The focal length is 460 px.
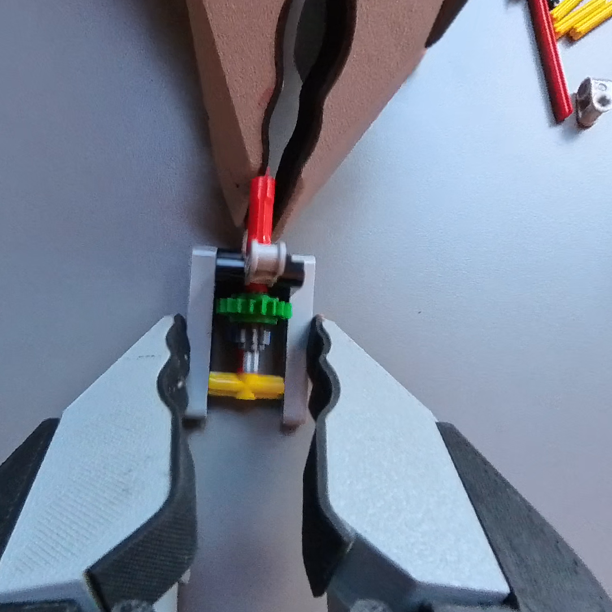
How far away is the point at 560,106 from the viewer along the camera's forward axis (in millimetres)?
188

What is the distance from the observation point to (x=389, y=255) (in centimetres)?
16.8

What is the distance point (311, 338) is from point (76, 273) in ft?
0.277

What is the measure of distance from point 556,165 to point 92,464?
185 mm

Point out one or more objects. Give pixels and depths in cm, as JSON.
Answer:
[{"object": "long red rod", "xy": [549, 42], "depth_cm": 19.3}, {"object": "green gear", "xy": [252, 308], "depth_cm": 13.1}, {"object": "small frame assembly", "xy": [199, 330], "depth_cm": 14.2}, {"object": "light grey connector", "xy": [264, 263], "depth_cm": 13.0}]

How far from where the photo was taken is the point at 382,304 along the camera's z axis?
0.163 m

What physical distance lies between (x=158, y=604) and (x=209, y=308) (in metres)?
0.089

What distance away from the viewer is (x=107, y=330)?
147 mm

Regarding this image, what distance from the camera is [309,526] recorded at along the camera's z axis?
0.253 ft

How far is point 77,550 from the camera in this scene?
5.9cm

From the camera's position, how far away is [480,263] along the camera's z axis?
6.75 inches

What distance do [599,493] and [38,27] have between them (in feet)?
0.839

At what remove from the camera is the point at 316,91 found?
132 mm

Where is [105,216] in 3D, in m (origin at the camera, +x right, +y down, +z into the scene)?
(-0.071, -0.030, 0.158)

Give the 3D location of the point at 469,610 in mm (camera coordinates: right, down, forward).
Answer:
(22, 41, 59)
